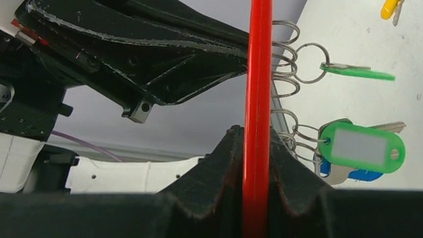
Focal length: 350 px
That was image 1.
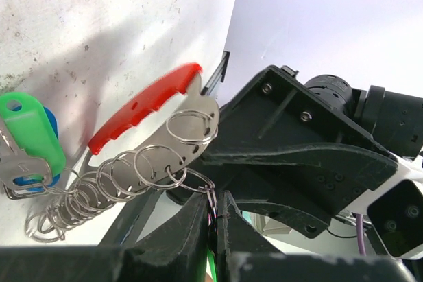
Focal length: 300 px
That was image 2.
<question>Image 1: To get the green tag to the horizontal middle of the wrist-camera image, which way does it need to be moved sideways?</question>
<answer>left</answer>
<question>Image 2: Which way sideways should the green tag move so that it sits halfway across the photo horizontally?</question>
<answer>right</answer>
